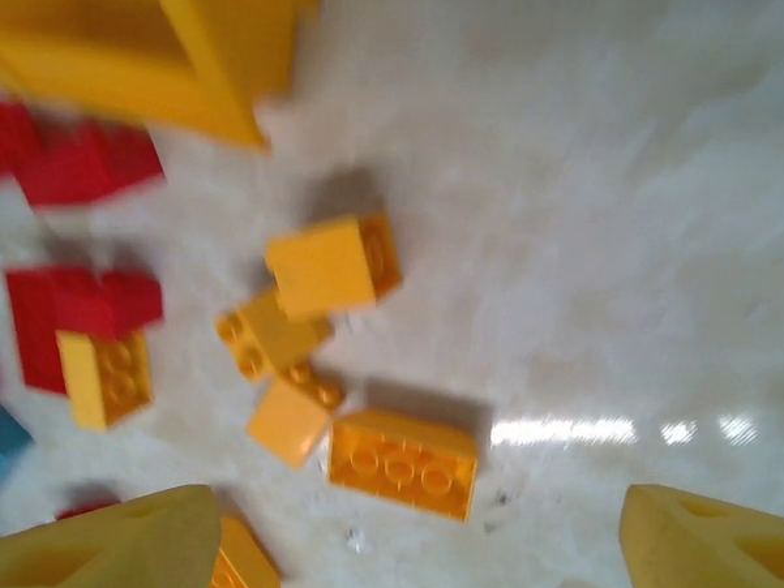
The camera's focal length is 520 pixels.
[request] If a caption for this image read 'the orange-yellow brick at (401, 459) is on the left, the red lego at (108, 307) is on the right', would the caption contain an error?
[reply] yes
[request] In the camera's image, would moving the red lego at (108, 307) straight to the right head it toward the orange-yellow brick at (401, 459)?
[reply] yes
